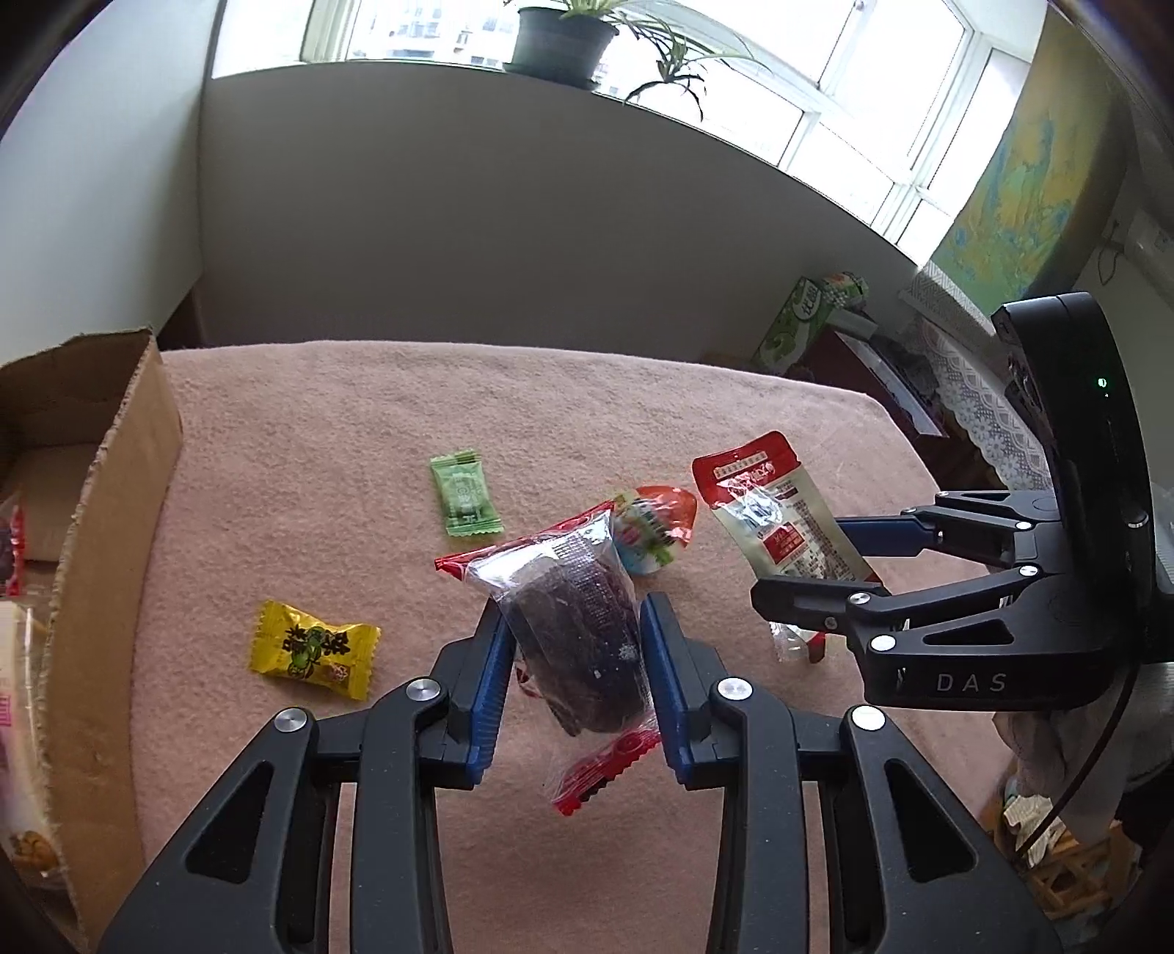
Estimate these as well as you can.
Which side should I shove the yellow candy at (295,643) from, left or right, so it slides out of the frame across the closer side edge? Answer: Right.
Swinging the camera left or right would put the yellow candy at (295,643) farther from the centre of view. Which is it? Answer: Right.
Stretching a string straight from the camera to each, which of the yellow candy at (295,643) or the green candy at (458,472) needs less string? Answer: The yellow candy.
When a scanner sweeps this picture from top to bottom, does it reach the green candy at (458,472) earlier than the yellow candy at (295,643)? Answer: Yes.
